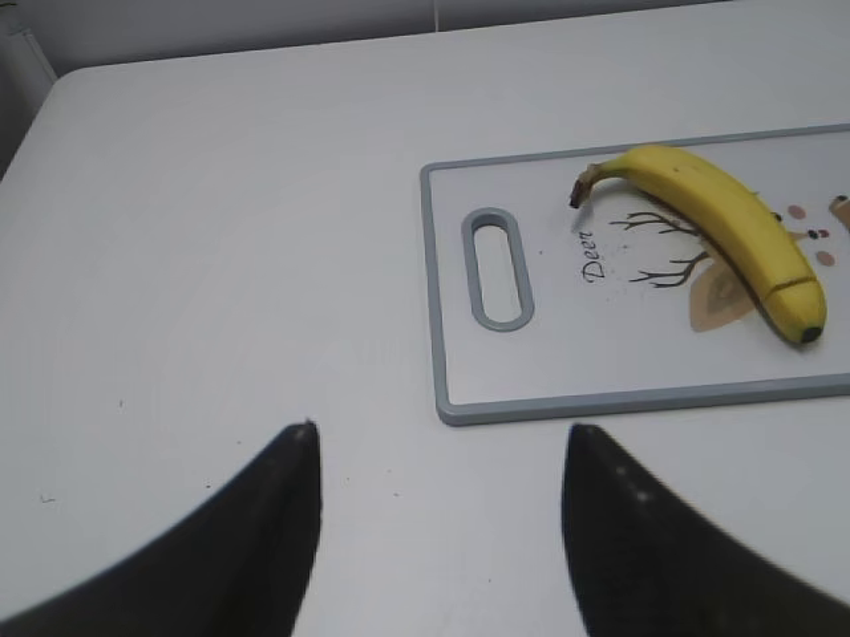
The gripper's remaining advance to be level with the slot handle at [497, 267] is 32.2 centimetres.
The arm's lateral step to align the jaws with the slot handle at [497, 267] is 4.3 centimetres right.
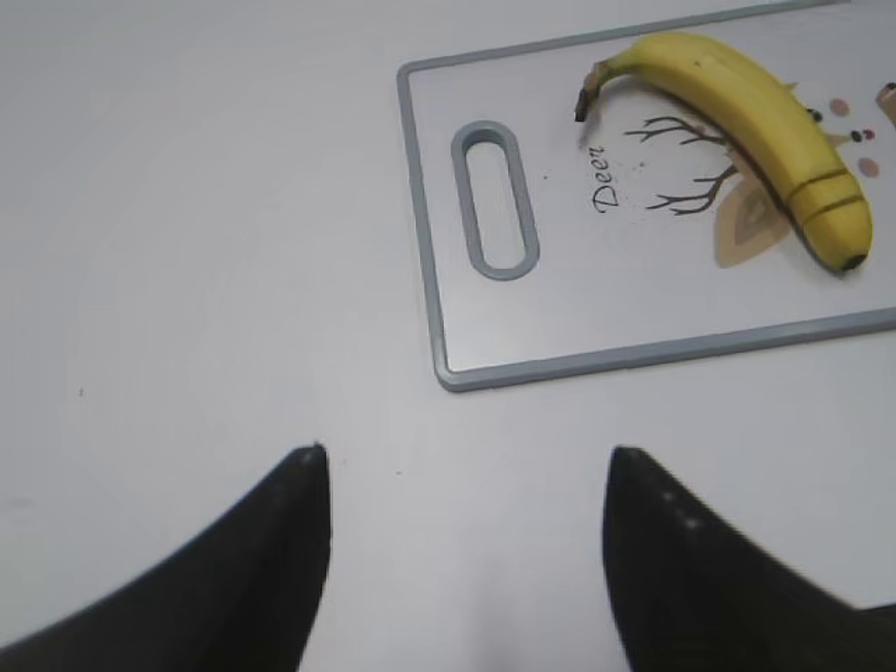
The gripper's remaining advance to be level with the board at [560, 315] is 24.1 centimetres.
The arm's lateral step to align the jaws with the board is 5.5 centimetres right.
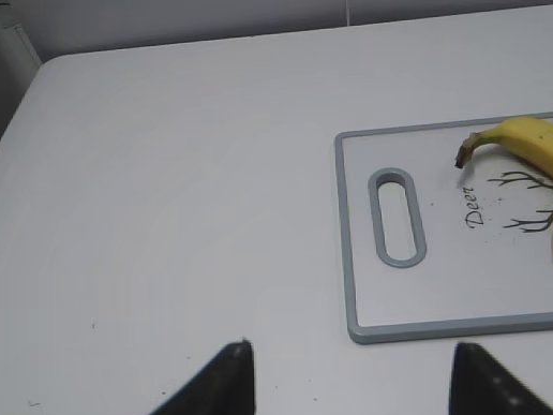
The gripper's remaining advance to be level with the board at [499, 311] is 23.3 centimetres.
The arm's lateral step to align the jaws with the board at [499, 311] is 10.9 centimetres right.
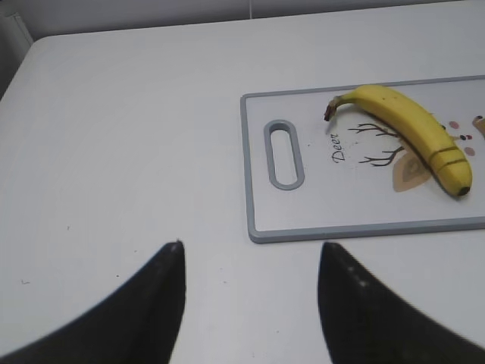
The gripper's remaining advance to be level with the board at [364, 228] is 22.5 centimetres.
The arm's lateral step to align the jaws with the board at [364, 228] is 11.5 centimetres right.
